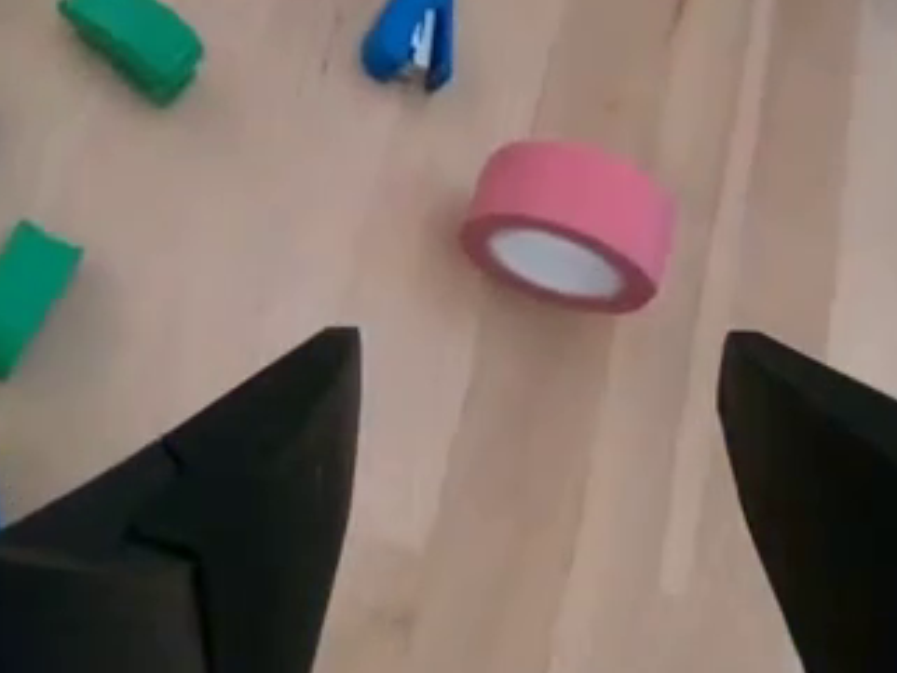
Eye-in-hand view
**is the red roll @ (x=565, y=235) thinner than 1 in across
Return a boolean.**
False

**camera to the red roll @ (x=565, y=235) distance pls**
The red roll @ (x=565, y=235) sits about 0.248 m away.

